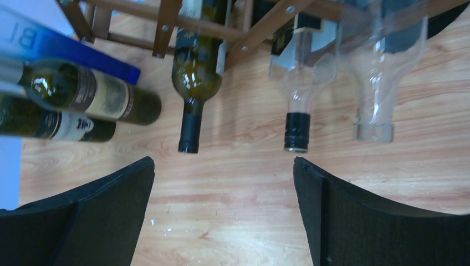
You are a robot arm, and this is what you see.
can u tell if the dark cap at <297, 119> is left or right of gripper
right
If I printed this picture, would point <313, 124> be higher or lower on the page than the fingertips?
Higher
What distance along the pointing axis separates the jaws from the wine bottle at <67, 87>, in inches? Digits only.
6.6
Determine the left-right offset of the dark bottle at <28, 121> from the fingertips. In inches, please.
12.8 left
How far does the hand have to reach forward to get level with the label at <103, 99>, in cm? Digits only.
18.8
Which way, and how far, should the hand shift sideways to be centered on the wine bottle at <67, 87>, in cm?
21.5 left
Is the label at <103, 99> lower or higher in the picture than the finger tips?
Higher
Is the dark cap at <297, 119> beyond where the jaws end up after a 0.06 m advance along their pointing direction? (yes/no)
Yes
